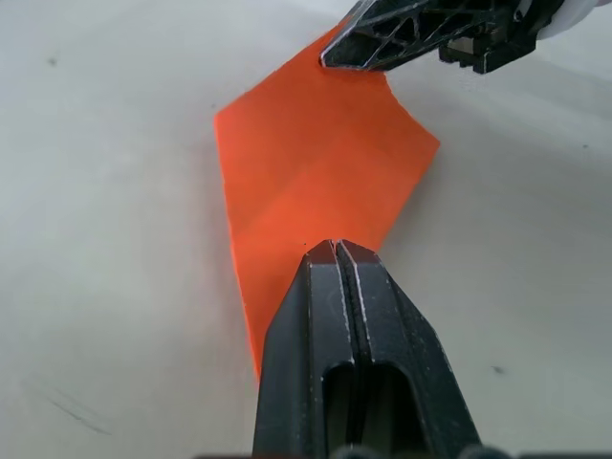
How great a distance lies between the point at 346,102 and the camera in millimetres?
147

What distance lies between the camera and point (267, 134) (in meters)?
0.13

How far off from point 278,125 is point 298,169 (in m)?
0.02

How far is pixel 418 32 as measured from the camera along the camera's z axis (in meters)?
0.14

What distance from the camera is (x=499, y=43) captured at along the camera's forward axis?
0.16 m

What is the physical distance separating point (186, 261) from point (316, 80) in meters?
0.08

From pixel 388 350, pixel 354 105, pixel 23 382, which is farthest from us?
pixel 354 105

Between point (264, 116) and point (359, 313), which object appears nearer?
point (359, 313)

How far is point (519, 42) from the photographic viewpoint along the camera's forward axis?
0.531 feet

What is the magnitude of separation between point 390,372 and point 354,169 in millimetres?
88

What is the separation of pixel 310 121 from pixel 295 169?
0.074 ft

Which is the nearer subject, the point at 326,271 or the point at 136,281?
the point at 326,271

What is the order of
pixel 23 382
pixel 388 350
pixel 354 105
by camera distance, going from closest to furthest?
pixel 388 350 < pixel 23 382 < pixel 354 105

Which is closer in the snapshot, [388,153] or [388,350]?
[388,350]

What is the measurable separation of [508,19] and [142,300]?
17.8cm

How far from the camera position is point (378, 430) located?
61 millimetres

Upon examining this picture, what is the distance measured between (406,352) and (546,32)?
170 mm

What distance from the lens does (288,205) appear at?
120 mm

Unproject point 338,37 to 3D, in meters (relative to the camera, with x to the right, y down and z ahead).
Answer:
(0.012, -0.072, 0.142)

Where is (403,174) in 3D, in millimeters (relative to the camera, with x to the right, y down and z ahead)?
(38, -21, 149)

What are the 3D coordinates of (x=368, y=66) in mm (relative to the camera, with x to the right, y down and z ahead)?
(24, -64, 148)

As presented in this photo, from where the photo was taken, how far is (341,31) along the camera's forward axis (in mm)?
143

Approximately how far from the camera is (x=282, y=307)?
0.07 metres
